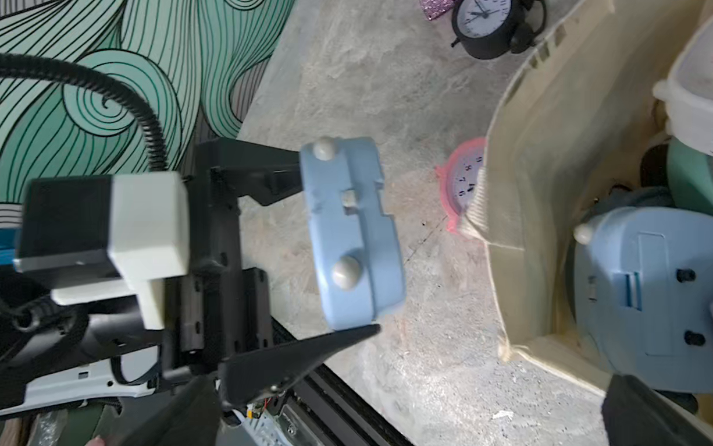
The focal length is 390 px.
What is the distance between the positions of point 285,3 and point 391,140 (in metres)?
0.433

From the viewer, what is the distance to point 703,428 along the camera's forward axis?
0.150 metres

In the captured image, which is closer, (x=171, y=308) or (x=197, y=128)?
(x=171, y=308)

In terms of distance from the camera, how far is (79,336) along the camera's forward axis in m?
0.233

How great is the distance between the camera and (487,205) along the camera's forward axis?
202mm

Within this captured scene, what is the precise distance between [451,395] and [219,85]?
653mm

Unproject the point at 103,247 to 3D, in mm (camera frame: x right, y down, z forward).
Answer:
(-88, 7, 152)

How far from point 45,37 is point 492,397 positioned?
29.15 inches

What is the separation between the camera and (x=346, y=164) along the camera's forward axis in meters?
0.197

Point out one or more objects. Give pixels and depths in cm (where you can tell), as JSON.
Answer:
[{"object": "pink clock", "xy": [464, 181]}, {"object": "light blue alarm clock", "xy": [355, 218], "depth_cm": 18.9}, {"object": "small black clock", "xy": [485, 18], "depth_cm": 45.7}]

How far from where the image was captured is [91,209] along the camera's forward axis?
0.509 feet

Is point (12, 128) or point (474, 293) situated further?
point (12, 128)

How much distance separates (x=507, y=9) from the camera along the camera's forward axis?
0.441 meters

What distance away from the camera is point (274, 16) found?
0.778 meters

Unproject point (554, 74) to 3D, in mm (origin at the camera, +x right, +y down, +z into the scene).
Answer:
(119, -83, 215)

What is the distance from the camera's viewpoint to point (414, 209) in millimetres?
511

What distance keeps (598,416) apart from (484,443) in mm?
117

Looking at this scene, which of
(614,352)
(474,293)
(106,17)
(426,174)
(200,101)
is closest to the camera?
(614,352)
